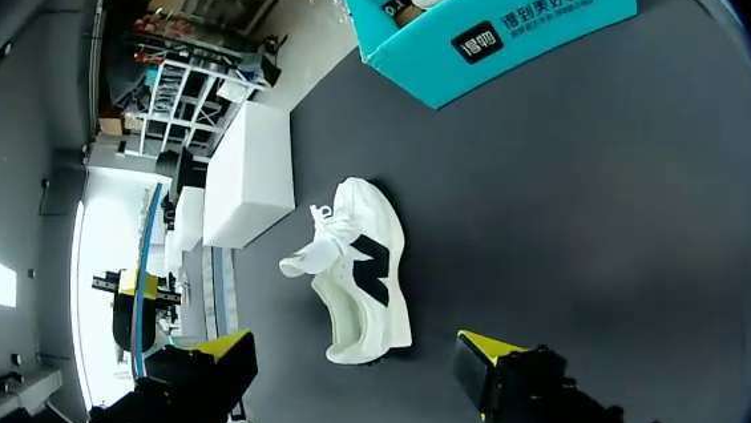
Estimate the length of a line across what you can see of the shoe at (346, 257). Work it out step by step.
True span ≈ 23.8 cm
Endpoints: (320, 207), (393, 346)
Apparent span = √((393 - 320)² + (346 - 207)²) = 157 px
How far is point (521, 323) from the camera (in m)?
0.28
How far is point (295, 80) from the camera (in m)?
2.50
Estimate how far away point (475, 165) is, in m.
0.34
